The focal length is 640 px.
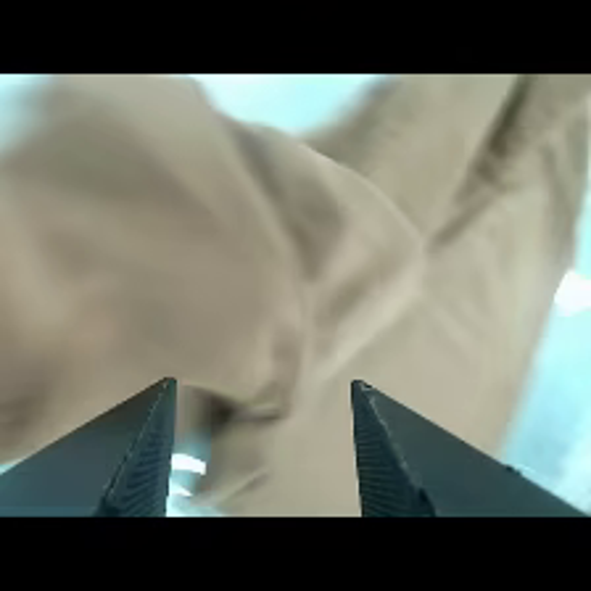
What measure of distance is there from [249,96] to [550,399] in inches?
16.04

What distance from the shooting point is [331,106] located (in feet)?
1.05

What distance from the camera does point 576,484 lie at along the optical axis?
0.62 meters

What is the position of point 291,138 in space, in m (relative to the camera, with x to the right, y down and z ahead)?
(0.008, -0.080, 0.304)

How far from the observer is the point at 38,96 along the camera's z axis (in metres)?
0.22

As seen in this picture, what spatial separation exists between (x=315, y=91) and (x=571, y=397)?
0.41m

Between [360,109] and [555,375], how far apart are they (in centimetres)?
33.6

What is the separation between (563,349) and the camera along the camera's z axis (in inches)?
21.69

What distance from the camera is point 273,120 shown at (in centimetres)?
29.6

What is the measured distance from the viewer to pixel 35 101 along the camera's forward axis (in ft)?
0.73

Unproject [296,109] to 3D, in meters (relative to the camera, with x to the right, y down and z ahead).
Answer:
(0.010, -0.094, 0.304)

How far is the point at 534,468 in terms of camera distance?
0.56 metres

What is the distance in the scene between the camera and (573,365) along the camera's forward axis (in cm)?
57.0

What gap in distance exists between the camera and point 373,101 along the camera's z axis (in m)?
0.34

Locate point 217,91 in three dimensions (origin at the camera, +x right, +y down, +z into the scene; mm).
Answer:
(-25, -92, 272)
